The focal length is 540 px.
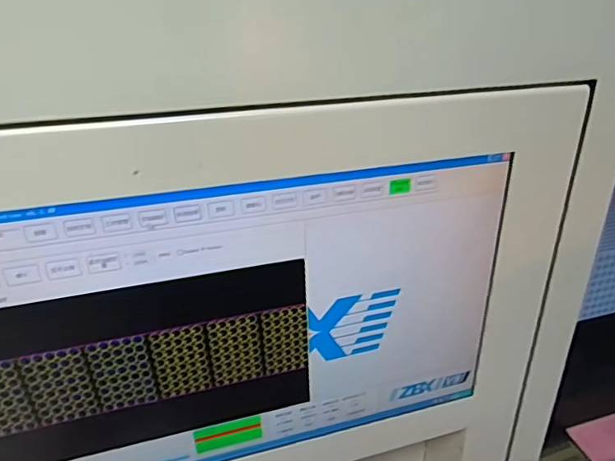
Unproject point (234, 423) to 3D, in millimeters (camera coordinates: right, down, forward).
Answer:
(-60, 164, 455)

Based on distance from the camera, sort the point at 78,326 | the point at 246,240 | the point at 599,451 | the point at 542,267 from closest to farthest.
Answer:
the point at 246,240 → the point at 542,267 → the point at 78,326 → the point at 599,451

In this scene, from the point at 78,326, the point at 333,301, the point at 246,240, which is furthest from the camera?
the point at 78,326

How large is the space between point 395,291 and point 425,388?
124 millimetres

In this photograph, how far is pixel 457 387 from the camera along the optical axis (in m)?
0.507

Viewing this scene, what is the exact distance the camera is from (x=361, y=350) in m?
0.454

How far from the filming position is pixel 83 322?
2.238 feet

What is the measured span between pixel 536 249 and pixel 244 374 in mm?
274

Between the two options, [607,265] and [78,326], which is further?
[607,265]

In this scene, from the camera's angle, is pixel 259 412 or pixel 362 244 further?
pixel 259 412

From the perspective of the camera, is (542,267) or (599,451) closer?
(542,267)

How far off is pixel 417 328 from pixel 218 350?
172mm

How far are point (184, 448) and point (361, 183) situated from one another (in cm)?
26.4

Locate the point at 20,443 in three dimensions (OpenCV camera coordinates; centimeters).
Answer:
(-20.9, 15.9, 41.1)

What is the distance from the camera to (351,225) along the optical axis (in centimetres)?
39.9

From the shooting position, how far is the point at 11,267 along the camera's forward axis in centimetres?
34.6

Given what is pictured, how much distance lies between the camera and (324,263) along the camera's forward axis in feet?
1.329

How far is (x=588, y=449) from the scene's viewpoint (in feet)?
3.257

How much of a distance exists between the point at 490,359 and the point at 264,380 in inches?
9.48

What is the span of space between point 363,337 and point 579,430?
81.4 cm

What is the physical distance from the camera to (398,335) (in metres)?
0.462

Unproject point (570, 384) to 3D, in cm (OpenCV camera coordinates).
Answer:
(67.7, 39.8, 131.5)

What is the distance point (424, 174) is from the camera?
39.7 centimetres
